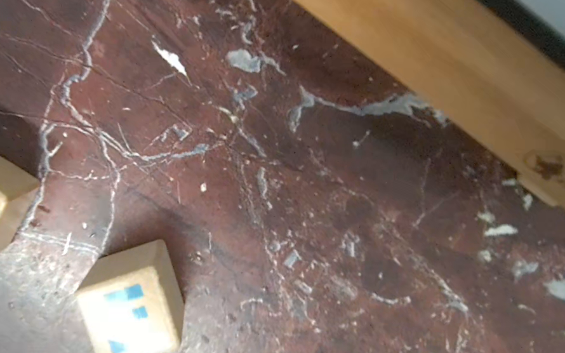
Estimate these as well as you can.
What's the range from the camera to the point at (447, 131)?
7.1 inches
For this image, determine the depth of the point at (434, 195).
7.2 inches
what's the real distance the point at (110, 263) to the point at (409, 202)
4.6 inches
Along the viewing direction, how far away is the point at (110, 263)?
5.9 inches
